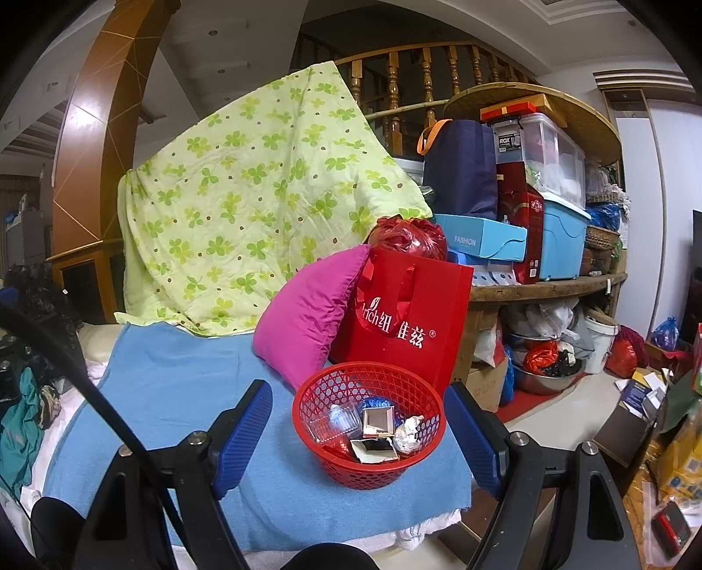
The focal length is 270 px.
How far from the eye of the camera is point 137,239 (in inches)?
35.89

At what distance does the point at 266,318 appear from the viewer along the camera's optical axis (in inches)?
29.27

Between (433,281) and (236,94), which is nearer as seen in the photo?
(433,281)

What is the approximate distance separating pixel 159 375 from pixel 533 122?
1.55 meters

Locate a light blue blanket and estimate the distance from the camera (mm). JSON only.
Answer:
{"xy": [184, 395], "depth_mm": 578}

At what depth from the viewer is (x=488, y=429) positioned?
0.276ft

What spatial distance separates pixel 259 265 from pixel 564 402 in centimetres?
172.8

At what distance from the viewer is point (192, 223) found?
1.06 m

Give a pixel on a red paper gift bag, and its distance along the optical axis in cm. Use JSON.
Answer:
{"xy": [404, 320], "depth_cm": 53.8}

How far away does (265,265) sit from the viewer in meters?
1.19

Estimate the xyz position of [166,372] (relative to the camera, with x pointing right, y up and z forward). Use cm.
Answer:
(-58.6, -19.5, 67.3)

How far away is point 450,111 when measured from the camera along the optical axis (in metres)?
1.02

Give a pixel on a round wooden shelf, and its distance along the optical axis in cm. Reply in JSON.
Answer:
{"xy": [549, 285], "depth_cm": 82.2}

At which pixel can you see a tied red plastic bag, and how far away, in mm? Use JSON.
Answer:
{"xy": [408, 235], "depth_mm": 648}

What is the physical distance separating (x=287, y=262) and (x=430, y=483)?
1017 mm

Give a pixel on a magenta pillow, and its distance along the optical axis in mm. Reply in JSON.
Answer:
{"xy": [303, 320], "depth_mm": 626}

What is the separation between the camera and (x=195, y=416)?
508 millimetres

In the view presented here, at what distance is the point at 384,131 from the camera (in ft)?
4.55

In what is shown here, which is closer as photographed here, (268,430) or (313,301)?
(268,430)

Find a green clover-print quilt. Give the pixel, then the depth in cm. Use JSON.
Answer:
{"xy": [237, 206], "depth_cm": 112.4}

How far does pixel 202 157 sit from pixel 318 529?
1467 mm

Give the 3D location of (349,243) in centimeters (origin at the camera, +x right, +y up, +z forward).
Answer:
(-2.0, 22.6, 90.5)

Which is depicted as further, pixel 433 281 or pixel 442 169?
pixel 442 169
